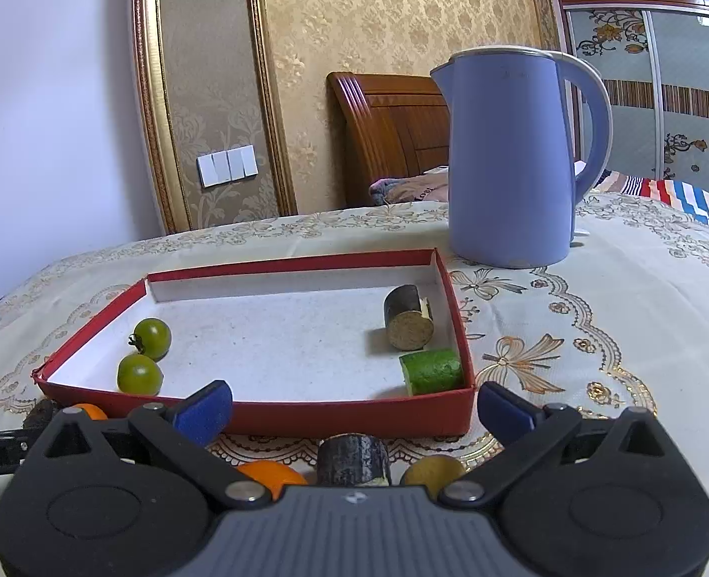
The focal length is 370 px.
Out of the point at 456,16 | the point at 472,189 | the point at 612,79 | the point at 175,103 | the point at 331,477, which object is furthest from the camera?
the point at 612,79

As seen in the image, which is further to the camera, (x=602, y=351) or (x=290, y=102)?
(x=290, y=102)

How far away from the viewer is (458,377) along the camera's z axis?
190mm

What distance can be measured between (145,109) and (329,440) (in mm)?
986

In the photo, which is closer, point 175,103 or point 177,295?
point 177,295

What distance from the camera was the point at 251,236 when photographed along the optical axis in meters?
0.58

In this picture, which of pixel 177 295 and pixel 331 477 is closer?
pixel 331 477

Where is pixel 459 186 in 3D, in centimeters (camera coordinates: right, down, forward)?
(11.5, -11.1, 38.5)

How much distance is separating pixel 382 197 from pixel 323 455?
42.45 inches

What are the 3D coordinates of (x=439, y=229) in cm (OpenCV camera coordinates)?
(11.6, -8.0, 49.9)

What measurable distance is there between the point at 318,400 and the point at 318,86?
120.1 centimetres

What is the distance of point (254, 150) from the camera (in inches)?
40.61

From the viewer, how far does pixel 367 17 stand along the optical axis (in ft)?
3.90

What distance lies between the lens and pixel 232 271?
36.6cm

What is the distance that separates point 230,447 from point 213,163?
93.8 centimetres

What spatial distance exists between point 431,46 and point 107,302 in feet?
5.45

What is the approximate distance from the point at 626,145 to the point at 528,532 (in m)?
3.72

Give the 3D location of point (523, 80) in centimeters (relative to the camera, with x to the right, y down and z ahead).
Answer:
(16.6, -20.4, 29.9)

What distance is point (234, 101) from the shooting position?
0.95 metres

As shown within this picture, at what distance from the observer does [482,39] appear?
5.403 feet

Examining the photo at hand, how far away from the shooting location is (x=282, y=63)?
104.1 centimetres

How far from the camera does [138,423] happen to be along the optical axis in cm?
7.4

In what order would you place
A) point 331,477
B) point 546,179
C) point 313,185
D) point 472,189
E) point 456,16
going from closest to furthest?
point 331,477 < point 546,179 < point 472,189 < point 313,185 < point 456,16
